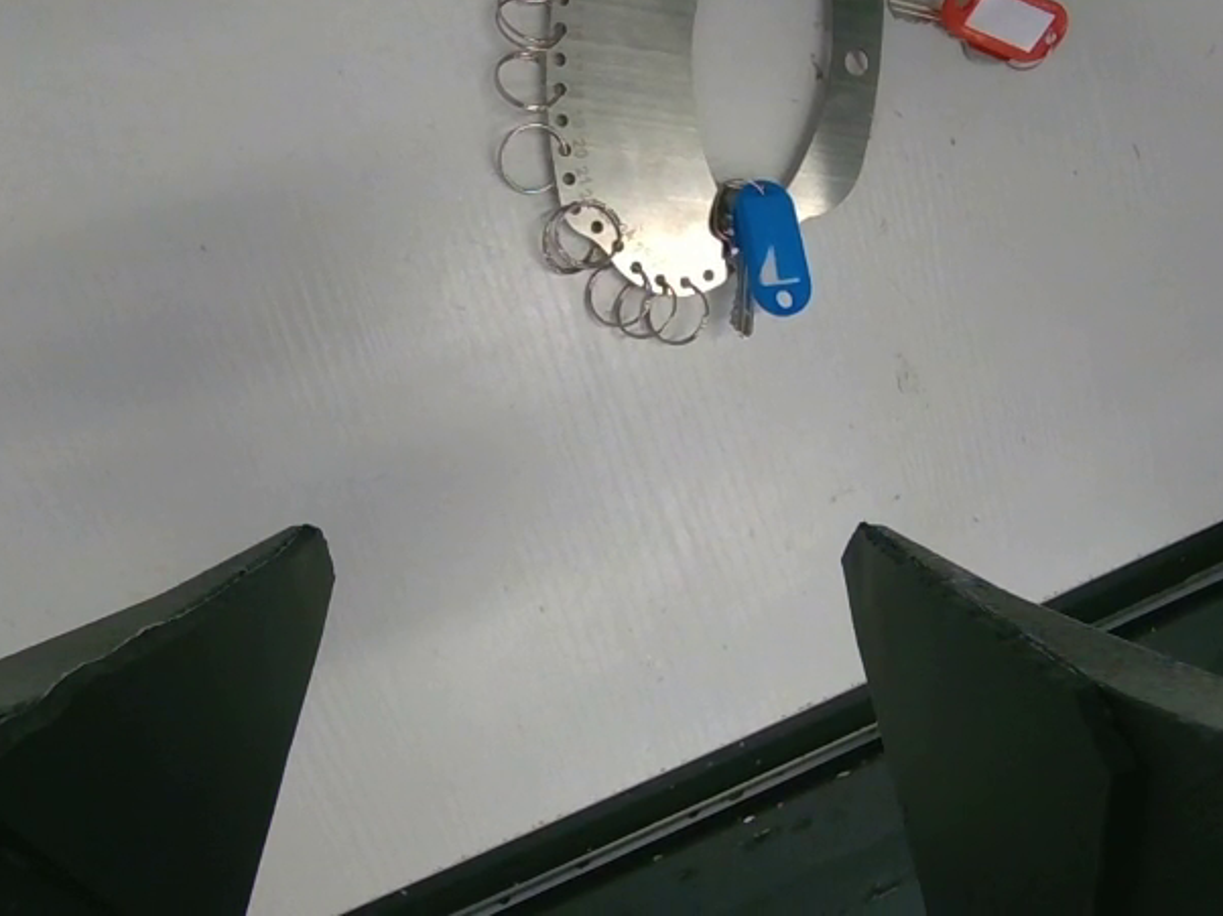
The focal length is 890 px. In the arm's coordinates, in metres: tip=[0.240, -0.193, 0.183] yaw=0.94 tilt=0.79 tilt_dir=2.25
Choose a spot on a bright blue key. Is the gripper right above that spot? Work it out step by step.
Bright blue key: at (764, 216)
Going straight down, the gripper lands at: (480, 435)
Offset right in the image ≈ 0.095 m
Offset up in the image ≈ 0.075 m
Image right, in the arm's axes = (cos(yaw), sin(yaw)) = (cos(0.94), sin(0.94)) = (0.590, 0.808)
Image up, in the arm's axes = (-sin(yaw), cos(yaw)) = (-0.808, 0.590)
Move = offset right × image right + offset up × image up = 0.095 × (0.590, 0.808) + 0.075 × (-0.808, 0.590) = (-0.005, 0.121) m
New position = tip + move = (0.240, -0.193) + (-0.005, 0.121) = (0.235, -0.072) m
Length of the move = √((-0.005)² + 0.121²) = 0.121 m
Lined up (within 0.02 m)? 0.121 ≥ 0.02, so no
